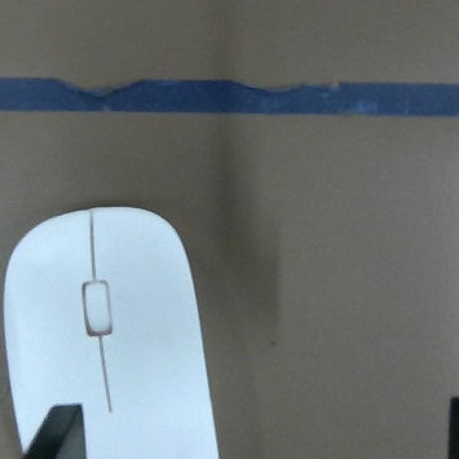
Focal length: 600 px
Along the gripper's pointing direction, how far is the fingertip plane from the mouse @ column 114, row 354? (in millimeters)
12mm
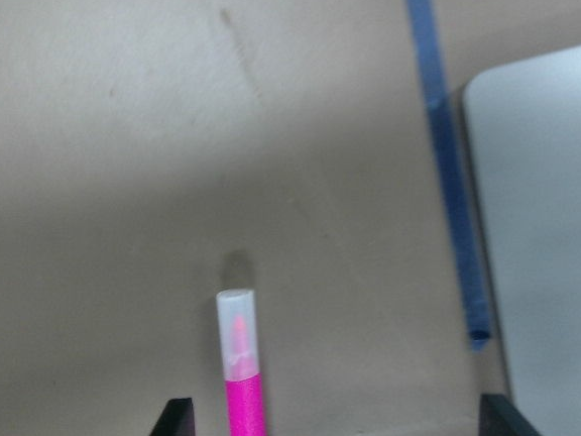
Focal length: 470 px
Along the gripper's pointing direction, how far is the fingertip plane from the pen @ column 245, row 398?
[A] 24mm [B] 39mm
[B]
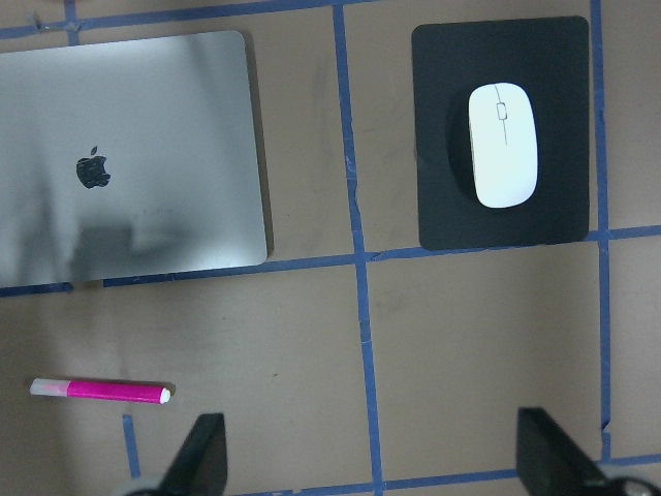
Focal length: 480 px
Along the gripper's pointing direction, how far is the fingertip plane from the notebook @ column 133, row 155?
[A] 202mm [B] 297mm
[B]
